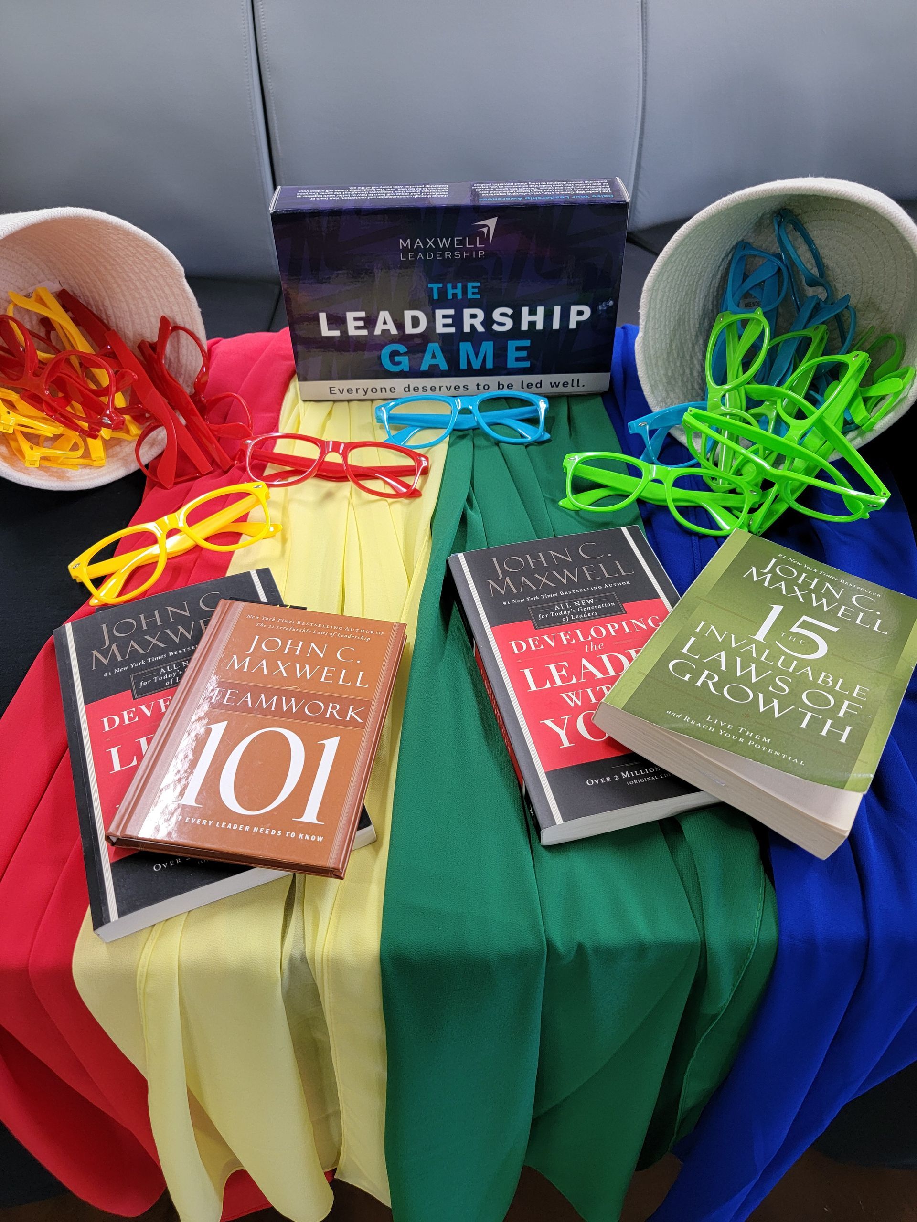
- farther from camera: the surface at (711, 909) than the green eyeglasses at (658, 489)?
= no
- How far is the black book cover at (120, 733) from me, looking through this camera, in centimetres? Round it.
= 58
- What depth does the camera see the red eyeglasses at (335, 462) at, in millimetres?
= 763
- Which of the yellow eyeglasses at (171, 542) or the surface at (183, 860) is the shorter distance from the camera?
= surface at (183, 860)
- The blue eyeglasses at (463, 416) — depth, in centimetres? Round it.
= 80
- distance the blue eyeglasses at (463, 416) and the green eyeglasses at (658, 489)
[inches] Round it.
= 7
